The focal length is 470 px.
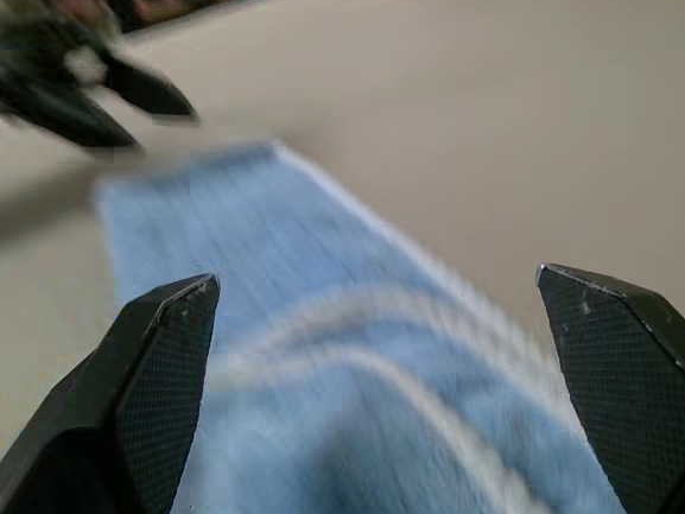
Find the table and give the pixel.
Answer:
(531,105)

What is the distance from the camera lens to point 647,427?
68 millimetres

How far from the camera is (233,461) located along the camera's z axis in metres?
0.124

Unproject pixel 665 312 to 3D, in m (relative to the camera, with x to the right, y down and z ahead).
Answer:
(0.049, 0.008, 0.071)

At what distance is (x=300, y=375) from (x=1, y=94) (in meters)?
0.229

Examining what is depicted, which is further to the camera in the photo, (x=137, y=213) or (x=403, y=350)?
(x=137, y=213)

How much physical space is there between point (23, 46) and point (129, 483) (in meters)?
0.273

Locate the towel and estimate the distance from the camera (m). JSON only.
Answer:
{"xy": [354, 389], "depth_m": 0.133}

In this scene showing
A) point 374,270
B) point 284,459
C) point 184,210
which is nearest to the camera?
point 284,459

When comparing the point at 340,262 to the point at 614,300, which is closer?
the point at 614,300

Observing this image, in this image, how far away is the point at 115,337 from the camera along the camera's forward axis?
67mm

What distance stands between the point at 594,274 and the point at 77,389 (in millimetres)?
88

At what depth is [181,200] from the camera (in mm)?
256

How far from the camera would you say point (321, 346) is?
0.151 m

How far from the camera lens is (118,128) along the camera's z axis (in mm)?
245

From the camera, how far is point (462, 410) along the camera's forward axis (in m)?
0.122

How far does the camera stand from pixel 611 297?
7.6 cm

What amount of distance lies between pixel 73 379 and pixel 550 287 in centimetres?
8.8

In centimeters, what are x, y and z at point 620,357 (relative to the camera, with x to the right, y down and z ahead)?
(4.4, 1.6, 7.4)
